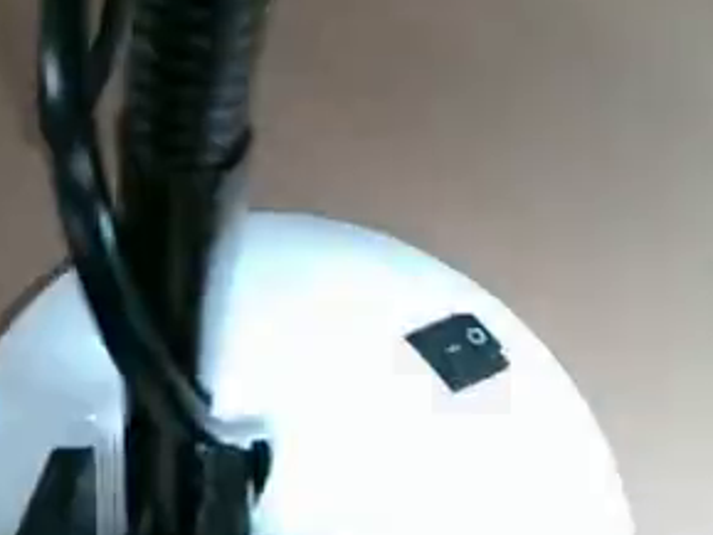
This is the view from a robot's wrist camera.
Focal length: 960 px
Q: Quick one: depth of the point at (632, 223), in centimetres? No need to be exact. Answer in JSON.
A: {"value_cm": 27}
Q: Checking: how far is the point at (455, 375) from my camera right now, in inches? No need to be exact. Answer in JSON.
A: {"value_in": 9}
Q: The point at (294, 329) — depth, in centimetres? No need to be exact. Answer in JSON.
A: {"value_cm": 22}
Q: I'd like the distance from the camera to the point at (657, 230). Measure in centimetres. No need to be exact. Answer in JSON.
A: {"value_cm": 28}
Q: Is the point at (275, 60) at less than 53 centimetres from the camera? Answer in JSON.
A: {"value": true}
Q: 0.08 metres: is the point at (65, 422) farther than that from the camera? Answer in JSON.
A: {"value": true}
